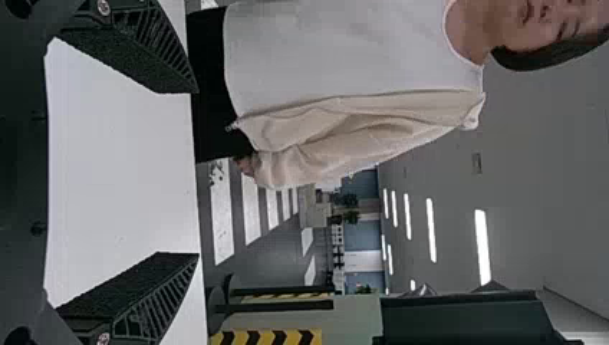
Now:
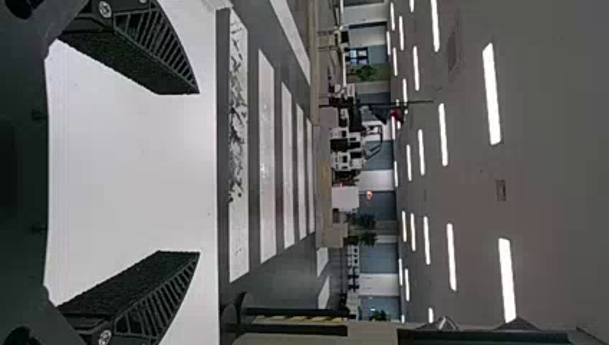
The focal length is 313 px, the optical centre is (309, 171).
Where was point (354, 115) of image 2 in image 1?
hidden
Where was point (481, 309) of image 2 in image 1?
[460, 278]
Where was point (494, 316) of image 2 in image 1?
[471, 283]
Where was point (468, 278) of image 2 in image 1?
[447, 249]
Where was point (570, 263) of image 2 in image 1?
[539, 229]
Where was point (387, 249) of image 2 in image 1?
[370, 226]
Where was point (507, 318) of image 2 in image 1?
[483, 282]
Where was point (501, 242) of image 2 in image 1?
[477, 213]
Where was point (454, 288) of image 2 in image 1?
[434, 259]
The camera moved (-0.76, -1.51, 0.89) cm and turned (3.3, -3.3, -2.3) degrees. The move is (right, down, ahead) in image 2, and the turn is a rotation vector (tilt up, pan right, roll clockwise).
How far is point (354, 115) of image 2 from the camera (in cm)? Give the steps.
In image 1: hidden, so can't triangulate
Estimated depth ≈ 991.8 cm
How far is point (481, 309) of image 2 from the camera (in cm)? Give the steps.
In image 1: (460, 278)
Lens distortion: small
Without the rotation = (460, 278) rotated by (-3.3, 3.3, 2.3) degrees = (482, 309)
Shift in x = 482 - 481 = 1 px, too small to triangulate
Estimated depth ≈ 450.6 cm
